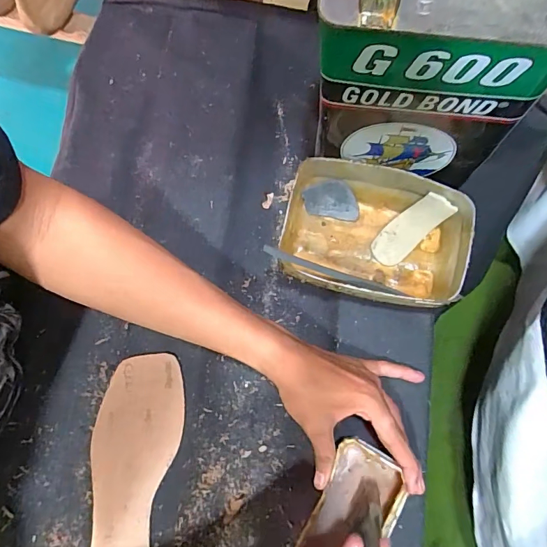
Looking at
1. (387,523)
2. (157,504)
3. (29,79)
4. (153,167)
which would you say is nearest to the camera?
(387,523)

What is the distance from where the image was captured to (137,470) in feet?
1.38

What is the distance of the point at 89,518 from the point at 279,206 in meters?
0.39

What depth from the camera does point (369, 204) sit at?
1.563 feet

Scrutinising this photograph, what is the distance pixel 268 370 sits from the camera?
0.38 meters

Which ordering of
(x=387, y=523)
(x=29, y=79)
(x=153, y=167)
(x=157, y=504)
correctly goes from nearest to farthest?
1. (x=387, y=523)
2. (x=157, y=504)
3. (x=153, y=167)
4. (x=29, y=79)

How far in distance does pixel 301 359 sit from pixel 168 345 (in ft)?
0.51

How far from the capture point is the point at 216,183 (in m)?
0.50

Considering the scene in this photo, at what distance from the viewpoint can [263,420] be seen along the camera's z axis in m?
0.46

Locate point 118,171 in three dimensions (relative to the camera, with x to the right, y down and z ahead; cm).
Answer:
(-18.6, -12.2, 50.8)

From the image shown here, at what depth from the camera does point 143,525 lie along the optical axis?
1.355 ft

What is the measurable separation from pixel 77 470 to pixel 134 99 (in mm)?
427

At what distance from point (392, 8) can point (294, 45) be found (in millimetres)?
314

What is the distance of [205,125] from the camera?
0.52 metres

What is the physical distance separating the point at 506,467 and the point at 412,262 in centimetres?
31.5

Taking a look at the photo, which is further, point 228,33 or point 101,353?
point 228,33

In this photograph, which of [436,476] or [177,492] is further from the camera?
[436,476]

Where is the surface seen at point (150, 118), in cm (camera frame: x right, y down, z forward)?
(-15.0, -18.9, 51.8)

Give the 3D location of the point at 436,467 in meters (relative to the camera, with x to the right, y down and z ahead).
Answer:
(0.355, 0.423, 0.924)

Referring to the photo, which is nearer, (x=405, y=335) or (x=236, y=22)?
(x=405, y=335)

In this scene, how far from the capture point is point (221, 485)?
0.44m

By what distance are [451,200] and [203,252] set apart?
0.885ft

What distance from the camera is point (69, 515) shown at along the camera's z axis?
42.1cm
